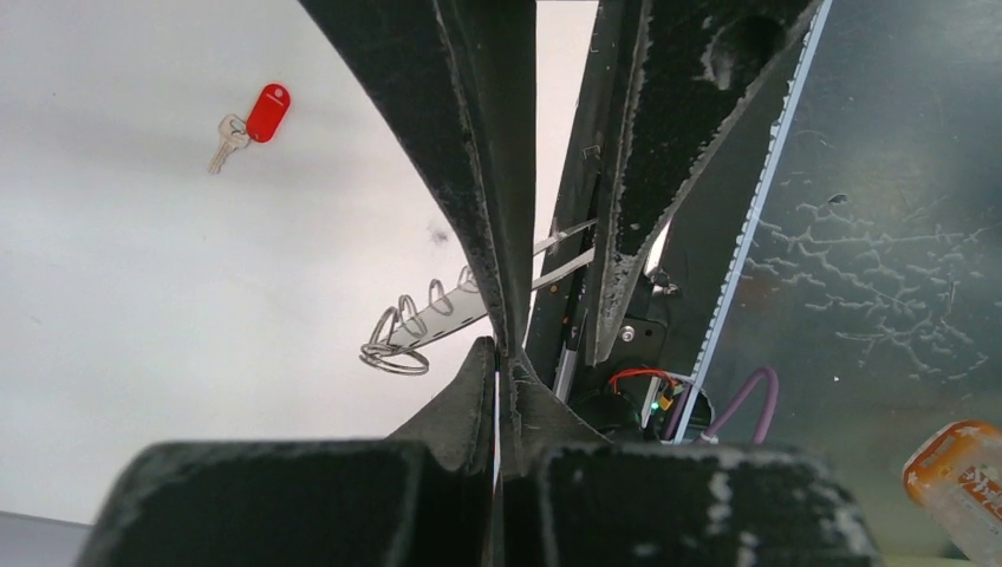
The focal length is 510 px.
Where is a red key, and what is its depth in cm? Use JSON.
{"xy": [273, 103], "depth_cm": 39.4}
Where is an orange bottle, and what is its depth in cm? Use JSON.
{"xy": [951, 477], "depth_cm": 43.3}
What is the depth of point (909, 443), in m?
0.48
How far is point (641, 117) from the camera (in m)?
0.07
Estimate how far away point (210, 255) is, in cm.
44.1
